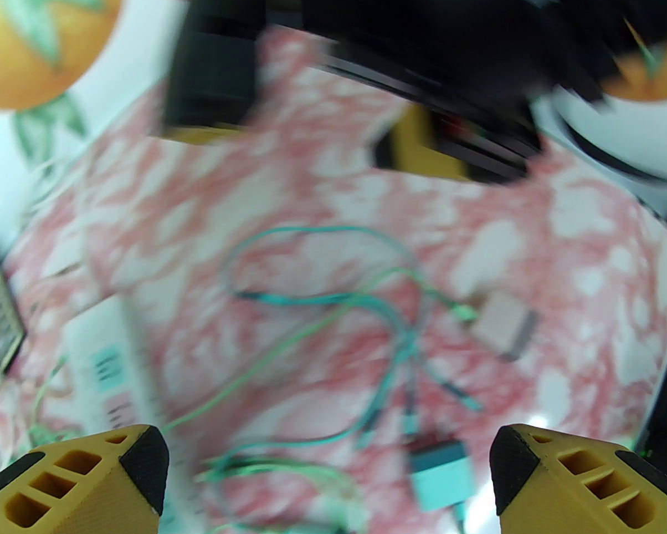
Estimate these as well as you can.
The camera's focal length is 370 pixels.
What's the range from the camera to the loose plug near 442,477? Roughly is fine.

About 8 inches.

Tell me if pixel 208,218 is beyond 19 inches from the camera.

No.

Find the real distance, not the image one, between pixel 509,402 and the loose plug near 442,477. Roughly is fine.

About 3 inches.

Checking: how far is pixel 489,230 from my camera right now? Roughly is fine.

About 12 inches.

How far from pixel 208,218 is pixel 460,352? Roughly is fine.

About 10 inches.

I need to know which is nearer the camera, pixel 509,402 or pixel 522,86.

Pixel 522,86.

Is pixel 491,179 nearer the camera than pixel 533,422 is?

Yes.

